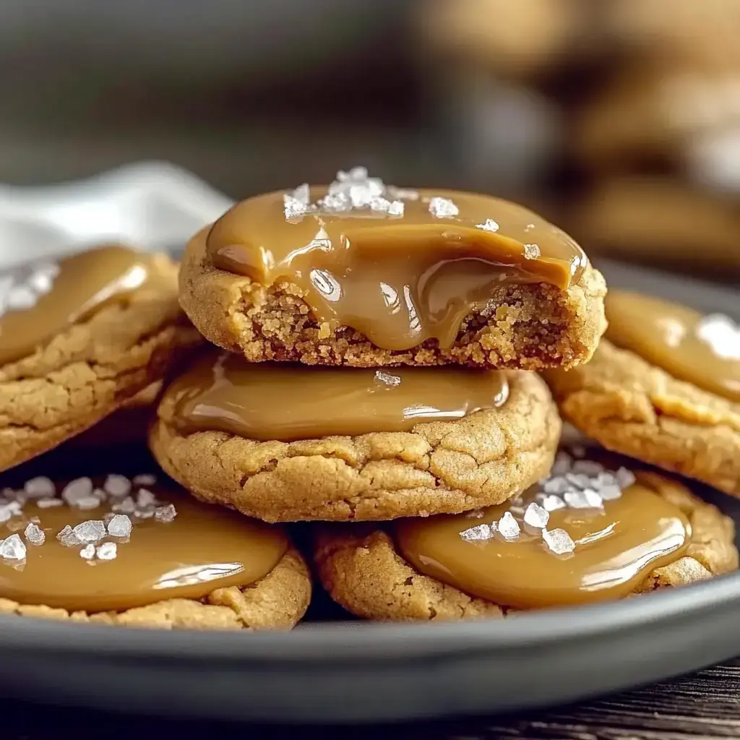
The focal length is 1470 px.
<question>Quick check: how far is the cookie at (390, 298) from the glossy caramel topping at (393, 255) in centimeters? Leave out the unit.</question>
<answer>0.7</answer>
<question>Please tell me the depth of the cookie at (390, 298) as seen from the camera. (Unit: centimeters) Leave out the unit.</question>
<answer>24.0</answer>
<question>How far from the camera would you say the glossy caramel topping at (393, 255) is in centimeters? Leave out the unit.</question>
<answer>23.9</answer>
